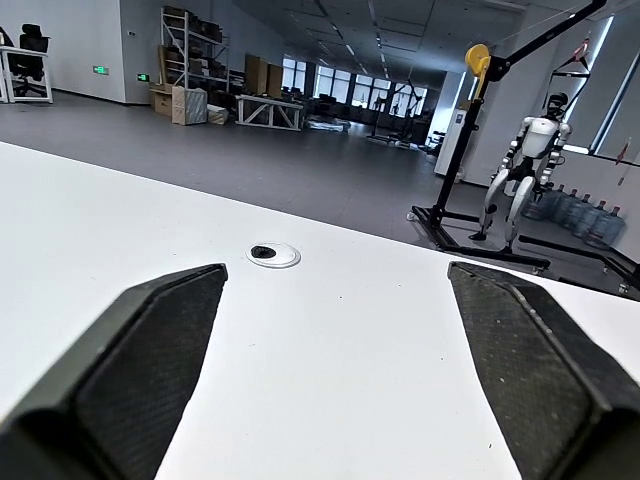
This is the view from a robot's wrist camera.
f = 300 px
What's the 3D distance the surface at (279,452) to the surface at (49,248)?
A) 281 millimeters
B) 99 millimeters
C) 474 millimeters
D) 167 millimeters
A
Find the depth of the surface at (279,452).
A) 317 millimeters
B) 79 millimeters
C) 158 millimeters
C
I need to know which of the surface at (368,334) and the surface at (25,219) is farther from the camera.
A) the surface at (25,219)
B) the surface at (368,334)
A
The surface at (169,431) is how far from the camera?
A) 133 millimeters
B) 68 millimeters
B
